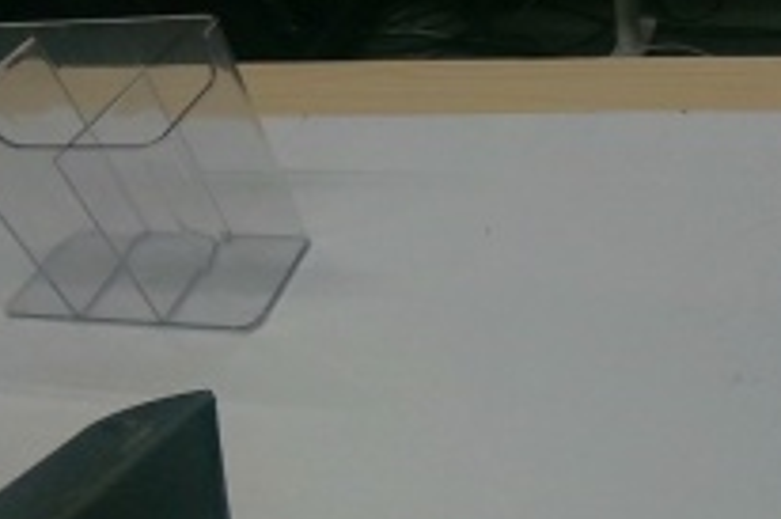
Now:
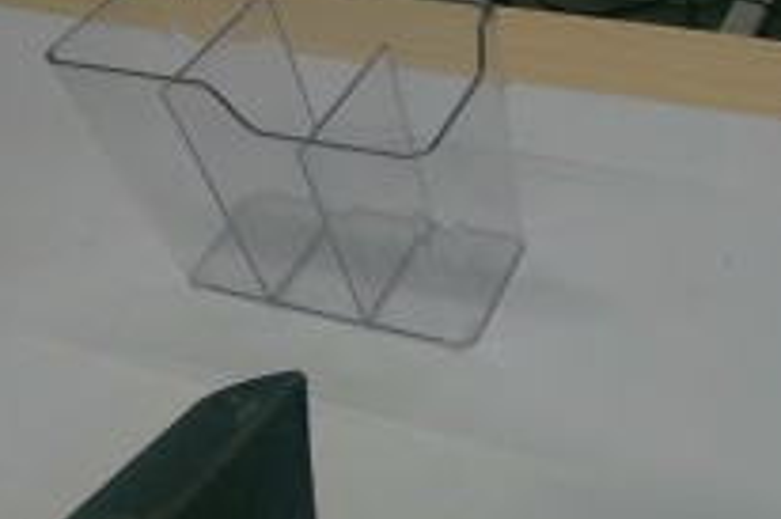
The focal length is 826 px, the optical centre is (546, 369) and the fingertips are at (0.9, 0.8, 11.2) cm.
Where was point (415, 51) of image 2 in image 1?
[169, 68]
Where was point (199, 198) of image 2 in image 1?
[5, 244]
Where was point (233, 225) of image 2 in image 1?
[41, 266]
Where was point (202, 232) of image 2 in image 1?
[16, 275]
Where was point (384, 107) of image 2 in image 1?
[140, 115]
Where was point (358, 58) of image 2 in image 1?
[124, 83]
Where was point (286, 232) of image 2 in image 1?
[92, 262]
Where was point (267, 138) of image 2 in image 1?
[25, 150]
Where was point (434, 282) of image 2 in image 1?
[224, 282]
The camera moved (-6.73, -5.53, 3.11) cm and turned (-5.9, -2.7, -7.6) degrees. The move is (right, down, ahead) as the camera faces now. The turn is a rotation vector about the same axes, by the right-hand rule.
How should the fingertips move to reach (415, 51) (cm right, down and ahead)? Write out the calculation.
In image 1: (169, 68)
Lens distortion: small
With the camera's turn undone = (169, 68) rotated by (5.9, 2.7, 7.6) degrees = (248, -72)
Disparity in x = 248 − 415 = -167 px
Pixels from centre = 248 − 546 = -298 px
Depth = (focal length × move right − pixels from centre × move ahead) ÷ disparity = (826 × (-6.73) − (-298) × 3.11) ÷ (-167) = (-5558.98 − (-926.78)) ÷ (-167) = -4632.2 ÷ (-167) = 27.7 cm
Right of the camera = (x − centre x) × depth ÷ focal length = (415 − 546) × 27.7 ÷ 826 = -4.4 cm
Down from the camera = (y − centre y) × depth ÷ focal length = (51 − 369) × 27.7 ÷ 826 = -10.7 cm
From the fingertips = (right, down, depth) − fingertips = (-4.4, -10.7, 27.7) − (0.9, 0.8, 11.2) = (-5.3, -11.5, 16.5) cm
If I closed now, would that point be between the fingertips? no
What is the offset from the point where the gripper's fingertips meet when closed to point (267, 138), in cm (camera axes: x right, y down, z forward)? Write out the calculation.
In image 1: (25, 150)
Lens distortion: small
With the camera's turn undone = (25, 150) rotated by (5.9, 2.7, 7.6) degrees = (99, -2)
Disparity in x = 99 − 267 = -168 px
Pixels from centre = 99 − 546 = -447 px
Depth = (focal length × move right − pixels from centre × move ahead) ÷ disparity = (826 × (-6.73) − (-447) × 3.11) ÷ (-168) = (-5558.98 − (-1390.17)) ÷ (-168) = -4168.81 ÷ (-168) = 24.8 cm
Right of the camera = (x − centre x) × depth ÷ focal length = (267 − 546) × 24.8 ÷ 826 = -8.4 cm
Down from the camera = (y − centre y) × depth ÷ focal length = (138 − 369) × 24.8 ÷ 826 = -6.9 cm
From the fingertips = (right, down, depth) − fingertips = (-8.4, -6.9, 24.8) − (0.9, 0.8, 11.2) = (-9.3, -7.7, 13.6) cm
If I closed now, would that point be between the fingertips? no
